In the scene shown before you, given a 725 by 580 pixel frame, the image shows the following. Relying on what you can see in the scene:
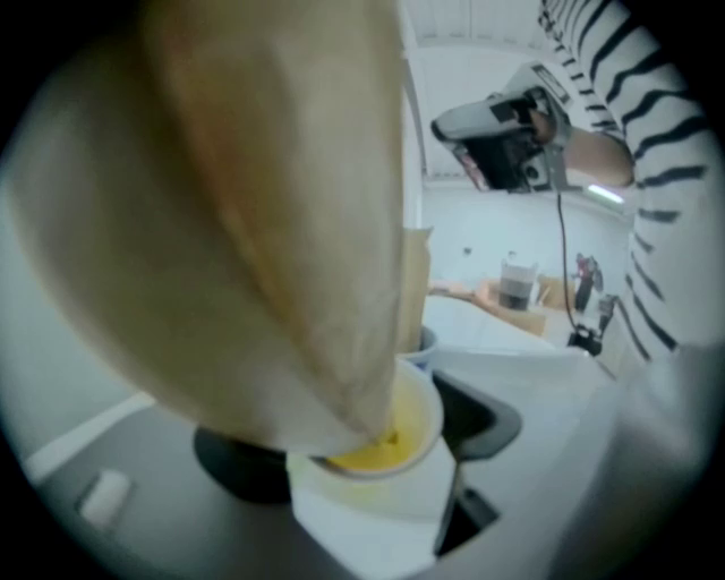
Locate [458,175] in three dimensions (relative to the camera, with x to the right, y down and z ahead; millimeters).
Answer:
(2156, -2600, 3176)

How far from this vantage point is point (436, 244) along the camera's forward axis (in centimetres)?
339.5

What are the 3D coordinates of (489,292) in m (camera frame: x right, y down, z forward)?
(1.369, 0.044, 1.606)

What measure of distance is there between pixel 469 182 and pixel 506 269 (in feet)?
9.362

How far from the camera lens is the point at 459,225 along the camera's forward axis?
3.256m

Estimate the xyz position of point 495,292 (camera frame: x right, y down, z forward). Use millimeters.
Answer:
(1406, 43, 1556)

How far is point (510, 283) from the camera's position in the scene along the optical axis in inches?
55.56

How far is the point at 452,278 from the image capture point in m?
3.329

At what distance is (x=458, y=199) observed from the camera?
322.7 centimetres

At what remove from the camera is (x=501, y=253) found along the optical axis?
2922mm

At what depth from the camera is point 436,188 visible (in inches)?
131.87

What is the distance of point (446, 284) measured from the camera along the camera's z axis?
186.7 cm

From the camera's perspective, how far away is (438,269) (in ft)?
11.088
